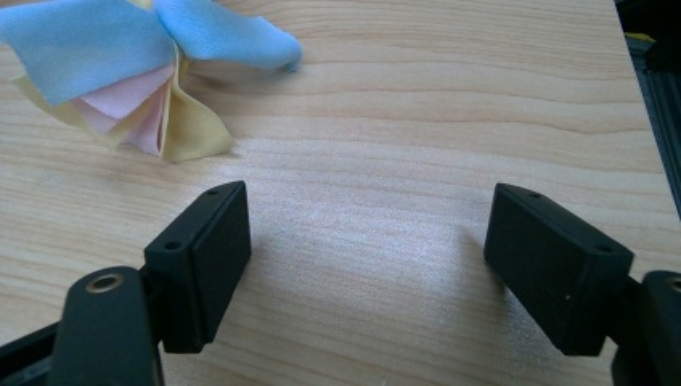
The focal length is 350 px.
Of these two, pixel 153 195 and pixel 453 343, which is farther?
pixel 153 195

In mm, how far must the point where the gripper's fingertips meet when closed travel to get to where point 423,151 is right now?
29

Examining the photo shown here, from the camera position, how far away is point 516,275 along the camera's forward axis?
0.079 meters

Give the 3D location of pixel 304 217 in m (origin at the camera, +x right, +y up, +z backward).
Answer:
(-0.011, -0.008, -0.108)

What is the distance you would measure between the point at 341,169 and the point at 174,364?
0.072 meters

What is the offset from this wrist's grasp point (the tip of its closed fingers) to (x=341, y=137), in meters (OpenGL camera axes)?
(-0.008, 0.026, -0.010)

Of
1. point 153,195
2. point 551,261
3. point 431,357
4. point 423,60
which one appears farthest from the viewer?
point 423,60

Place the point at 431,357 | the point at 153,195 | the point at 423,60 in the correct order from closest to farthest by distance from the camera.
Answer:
the point at 431,357
the point at 153,195
the point at 423,60

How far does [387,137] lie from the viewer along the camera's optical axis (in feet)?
0.401

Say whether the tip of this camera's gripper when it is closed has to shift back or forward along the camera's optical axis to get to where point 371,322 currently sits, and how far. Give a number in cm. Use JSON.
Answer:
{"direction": "back", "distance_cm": 1.9}

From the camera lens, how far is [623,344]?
2.39 inches

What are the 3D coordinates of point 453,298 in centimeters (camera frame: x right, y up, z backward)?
(3.2, -2.9, -9.7)

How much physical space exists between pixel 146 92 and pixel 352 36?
8.6 centimetres

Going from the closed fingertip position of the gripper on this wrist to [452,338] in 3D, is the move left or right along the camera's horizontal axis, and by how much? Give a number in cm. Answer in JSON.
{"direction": "right", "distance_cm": 2.1}

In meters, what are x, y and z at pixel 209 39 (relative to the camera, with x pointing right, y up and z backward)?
(-0.040, 0.047, -0.107)

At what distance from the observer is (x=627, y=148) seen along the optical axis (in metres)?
0.120

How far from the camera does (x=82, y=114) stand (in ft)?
0.318

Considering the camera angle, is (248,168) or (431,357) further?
(248,168)

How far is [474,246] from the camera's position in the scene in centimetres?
10.3

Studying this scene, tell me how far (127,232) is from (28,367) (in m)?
0.057

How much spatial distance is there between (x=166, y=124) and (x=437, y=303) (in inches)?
3.80

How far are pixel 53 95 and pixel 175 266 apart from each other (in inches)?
2.56

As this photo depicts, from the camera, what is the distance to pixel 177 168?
0.117 meters

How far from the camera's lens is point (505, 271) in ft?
0.283

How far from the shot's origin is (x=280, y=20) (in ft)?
0.501

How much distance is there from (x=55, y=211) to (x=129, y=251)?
0.030 metres
